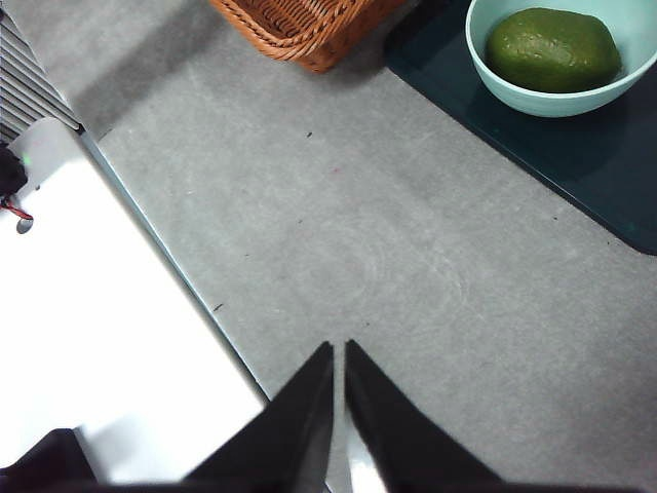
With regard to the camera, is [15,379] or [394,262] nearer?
[394,262]

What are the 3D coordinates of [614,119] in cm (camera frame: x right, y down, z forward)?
(19.0, -8.6, 31.7)

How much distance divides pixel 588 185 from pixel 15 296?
0.468 metres

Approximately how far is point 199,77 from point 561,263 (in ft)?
1.152

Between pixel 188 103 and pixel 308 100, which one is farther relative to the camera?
pixel 188 103

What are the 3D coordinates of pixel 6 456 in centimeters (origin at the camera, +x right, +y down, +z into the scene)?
(-25.9, 16.6, 36.1)

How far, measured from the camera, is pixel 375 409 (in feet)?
0.281

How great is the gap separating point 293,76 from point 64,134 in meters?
0.240

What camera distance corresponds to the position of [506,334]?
11.57 inches

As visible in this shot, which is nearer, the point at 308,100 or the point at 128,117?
the point at 308,100

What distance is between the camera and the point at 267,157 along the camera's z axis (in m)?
0.388

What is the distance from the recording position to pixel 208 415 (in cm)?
32.8

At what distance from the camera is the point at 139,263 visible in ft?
1.269

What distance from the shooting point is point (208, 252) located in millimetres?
374

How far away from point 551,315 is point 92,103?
0.458 m

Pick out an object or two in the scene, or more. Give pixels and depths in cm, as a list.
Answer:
- dark-green avocado [553, 48]: 29.0 cm
- teal bowl [482, 64]: 29.2 cm

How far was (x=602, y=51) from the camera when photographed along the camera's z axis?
0.287m

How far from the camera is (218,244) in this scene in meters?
0.373
